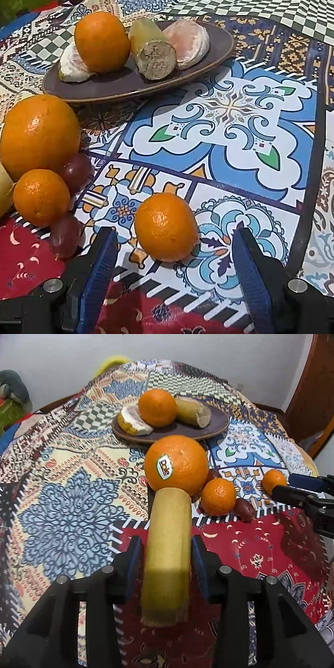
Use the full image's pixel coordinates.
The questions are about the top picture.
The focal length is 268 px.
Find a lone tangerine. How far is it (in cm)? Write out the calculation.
Pixel: (166, 226)
Edges: (157, 193), (174, 262)
Size in pixels = sqrt((174 - 157)^2 + (262 - 193)^2) = 71 px
Actual size: about 3.4 cm
Distance = focal length * actual size / size in pixels = 268 * 3.4 / 71 = 12.8 cm
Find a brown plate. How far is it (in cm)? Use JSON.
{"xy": [112, 86], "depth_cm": 23.1}
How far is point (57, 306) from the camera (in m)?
0.068
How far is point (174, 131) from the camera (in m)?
0.187
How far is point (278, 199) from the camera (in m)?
0.143
